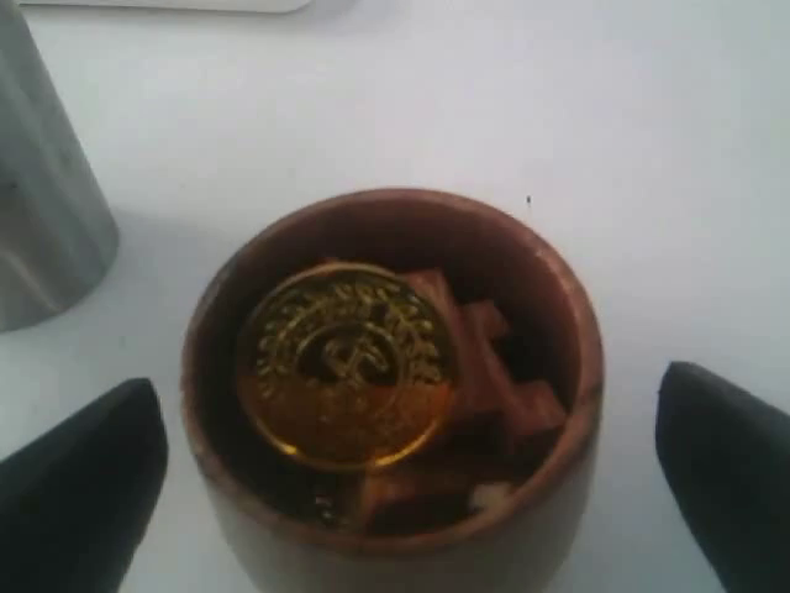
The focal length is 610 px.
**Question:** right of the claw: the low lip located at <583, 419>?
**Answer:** yes

